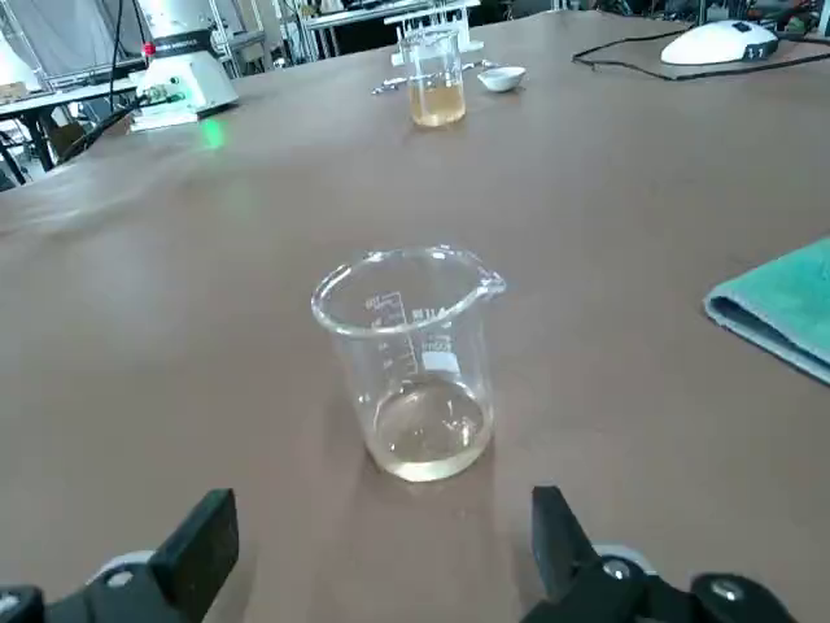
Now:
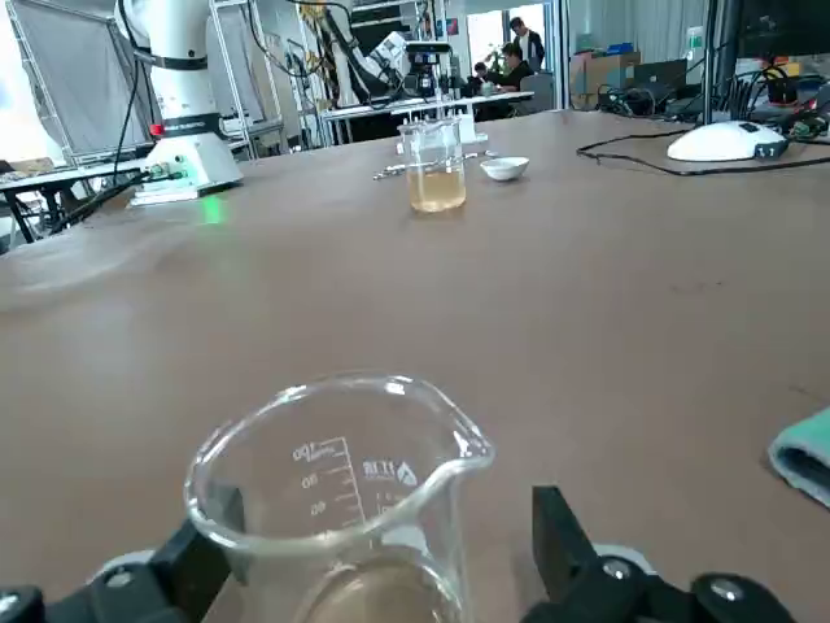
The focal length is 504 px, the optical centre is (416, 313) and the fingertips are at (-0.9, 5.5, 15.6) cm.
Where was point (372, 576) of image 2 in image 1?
[421, 392]
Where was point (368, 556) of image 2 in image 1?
[418, 377]
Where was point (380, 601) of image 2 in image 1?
[428, 407]
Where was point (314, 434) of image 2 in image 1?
[381, 288]
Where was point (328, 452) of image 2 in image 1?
[388, 303]
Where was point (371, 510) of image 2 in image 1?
[418, 347]
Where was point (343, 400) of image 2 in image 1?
[404, 263]
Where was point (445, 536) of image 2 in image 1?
[473, 345]
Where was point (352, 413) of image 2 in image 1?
[408, 273]
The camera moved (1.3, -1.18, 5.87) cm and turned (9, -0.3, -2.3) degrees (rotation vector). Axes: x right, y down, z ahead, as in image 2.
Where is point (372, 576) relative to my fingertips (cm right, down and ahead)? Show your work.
Match in image 1: (421, 392)
Lens distortion: small
Without the rotation = (421, 392) rotated by (-9, 0.3, 2.3) degrees = (419, 476)
Parallax in y = 476 − 576 = -100 px
Pixels from centre = 476 − 313 = 163 px
Depth = (focal length × move down − pixels from centre × move ahead) / parallax = (504 × (-1.18) − 163 × 5.87) / (-100) = (-594.72 − 956.81) / (-100) = -1551.53 / (-100) = 15.5 cm
Right of the camera = (x − centre x) × depth / focal length = (372 − 416) × 15.5 / 504 = -1.4 cm
Down from the camera = (y − centre y) × depth / focal length = (576 − 313) × 15.5 / 504 = 8.1 cm
Offset = (right, down, depth) − fingertips = (-1.4, 8.1, 15.5) − (-0.9, 5.5, 15.6) = (-0.5, 2.6, -0.1) cm
Between the fingers? no
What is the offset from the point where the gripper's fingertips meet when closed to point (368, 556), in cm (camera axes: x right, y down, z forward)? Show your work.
Match in image 1: (418, 377)
Lens distortion: small
Without the rotation = (418, 377) rotated by (-9, 0.3, 2.3) degrees = (416, 460)
Parallax in y = 460 − 556 = -96 px
Pixels from centre = 460 − 313 = 147 px
Depth = (focal length × move down − pixels from centre × move ahead) / parallax = (504 × (-1.18) − 147 × 5.87) / (-96) = (-594.72 − 862.89) / (-96) = -1457.61 / (-96) = 15.2 cm
Right of the camera = (x − centre x) × depth / focal length = (368 − 416) × 15.2 / 504 = -1.4 cm
Down from the camera = (y − centre y) × depth / focal length = (556 − 313) × 15.2 / 504 = 7.3 cm
Offset = (right, down, depth) − fingertips = (-1.4, 7.3, 15.2) − (-0.9, 5.5, 15.6) = (-0.5, 1.8, -0.4) cm
Between the fingers? no
